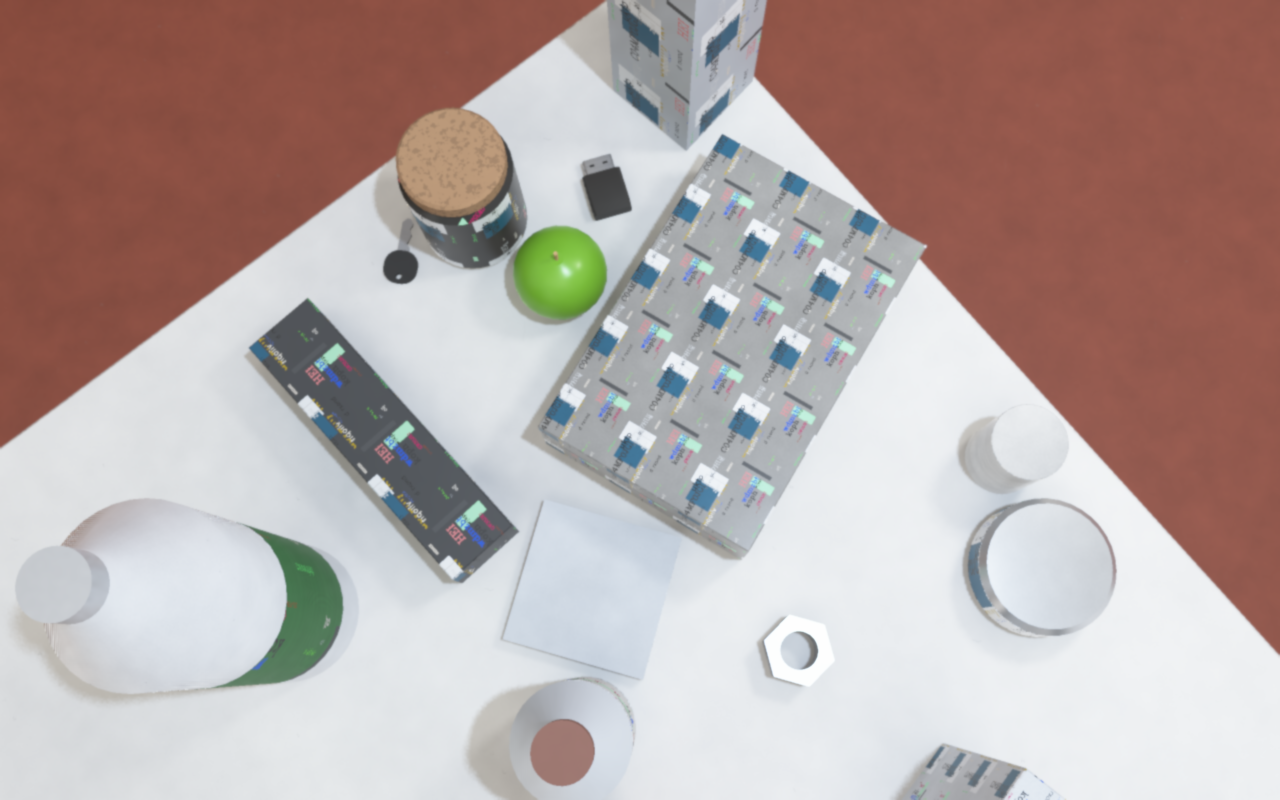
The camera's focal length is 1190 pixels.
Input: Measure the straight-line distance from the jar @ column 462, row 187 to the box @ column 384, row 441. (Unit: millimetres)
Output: 167 millimeters
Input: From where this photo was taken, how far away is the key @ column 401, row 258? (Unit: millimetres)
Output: 816 millimeters
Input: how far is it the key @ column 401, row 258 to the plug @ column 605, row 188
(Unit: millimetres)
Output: 147 millimeters
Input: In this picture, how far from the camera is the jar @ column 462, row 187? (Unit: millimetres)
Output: 714 millimeters
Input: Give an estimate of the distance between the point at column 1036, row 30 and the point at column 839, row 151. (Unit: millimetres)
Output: 352 millimeters
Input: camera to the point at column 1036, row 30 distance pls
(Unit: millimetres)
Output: 1761 millimeters
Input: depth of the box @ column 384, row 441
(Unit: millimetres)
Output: 752 millimeters
